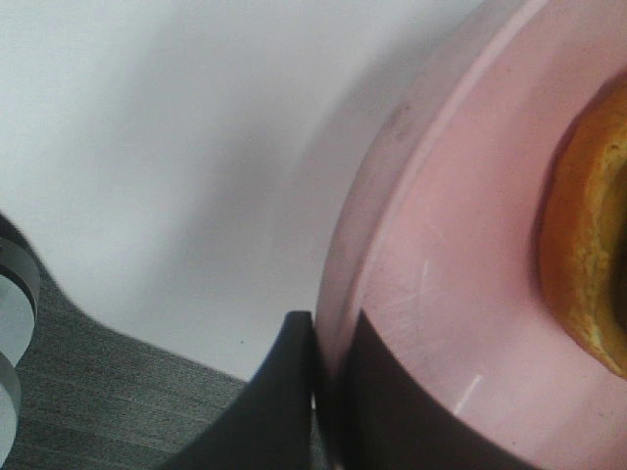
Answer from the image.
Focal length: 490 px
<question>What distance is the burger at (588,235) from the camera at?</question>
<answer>131 mm</answer>
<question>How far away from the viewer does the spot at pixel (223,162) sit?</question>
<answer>179 mm</answer>
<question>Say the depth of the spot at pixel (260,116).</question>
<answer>181 mm</answer>
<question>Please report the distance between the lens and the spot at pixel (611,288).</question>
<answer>136 mm</answer>
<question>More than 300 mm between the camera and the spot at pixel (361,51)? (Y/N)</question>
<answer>N</answer>
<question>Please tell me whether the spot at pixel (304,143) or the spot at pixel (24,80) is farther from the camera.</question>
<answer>The spot at pixel (304,143)</answer>
